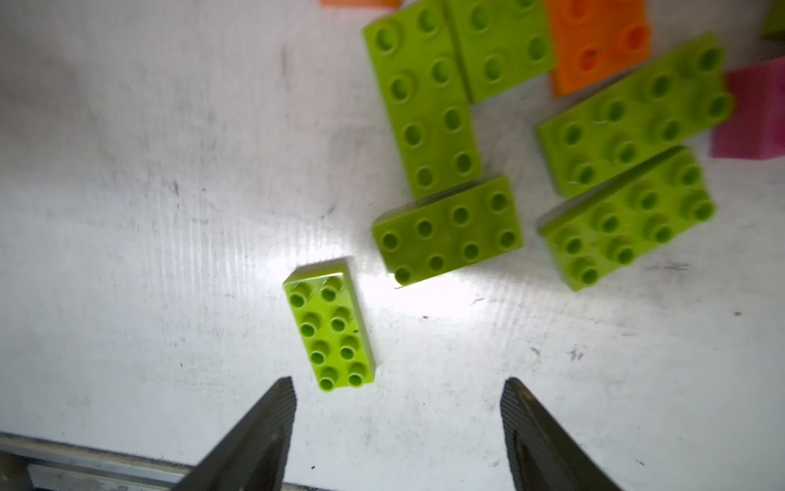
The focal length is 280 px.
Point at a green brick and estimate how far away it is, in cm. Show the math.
Pixel: (442, 236)
Opposite edges: (382, 255), (515, 210)
Size in the image = √((515 − 382)² + (255 − 210)²) = 140 px
Actual size ≈ 6.0 cm
Depth = focal length × actual size / size in the image = 280 × 6.0 / 140 = 12.0 cm
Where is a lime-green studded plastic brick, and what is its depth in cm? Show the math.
Pixel: (671, 99)
Opposite edges: (619, 82), (658, 153)
Size in the image = √((658 − 619)² + (153 − 82)²) = 81 px
Actual size ≈ 3.2 cm
Depth = focal length × actual size / size in the image = 280 × 3.2 / 81 = 11.1 cm
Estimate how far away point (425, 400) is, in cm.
16.3
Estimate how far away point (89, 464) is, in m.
0.193
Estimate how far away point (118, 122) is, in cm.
12.1
